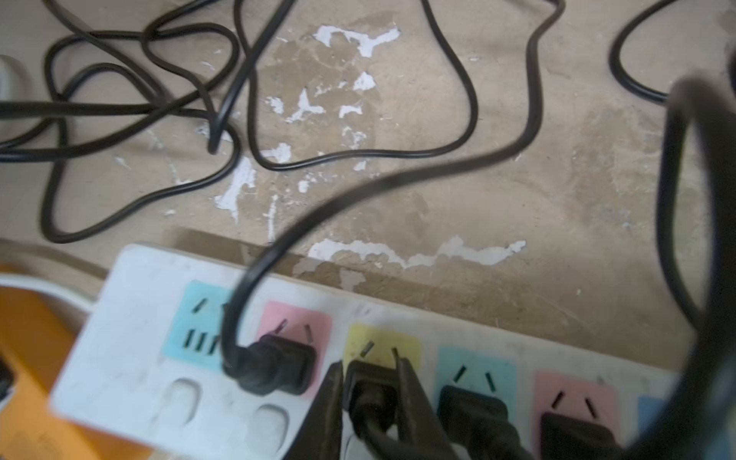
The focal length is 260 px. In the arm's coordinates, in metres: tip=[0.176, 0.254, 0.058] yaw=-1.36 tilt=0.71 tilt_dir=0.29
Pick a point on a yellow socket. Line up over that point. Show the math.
Yellow socket: at (382, 338)
Going straight down, the gripper lands at: (367, 376)
Offset right in the image ≈ 0.005 m
Offset up in the image ≈ 0.010 m
Image right, in the arm's axes = (cos(yaw), sin(yaw)) = (cos(-1.36), sin(-1.36)) = (0.209, -0.978)
Image up, in the arm's axes = (-sin(yaw), cos(yaw)) = (0.978, 0.209)
Move = offset right × image right + offset up × image up = 0.005 × (0.209, -0.978) + 0.010 × (0.978, 0.209) = (0.011, -0.003) m
New position = tip + move = (0.176, 0.254) + (0.011, -0.003) = (0.187, 0.251) m
Length of the move = √(0.011² + (-0.003)²) = 0.011 m
Lined up before moving (within 0.02 m)? 0.011 < 0.02, so yes
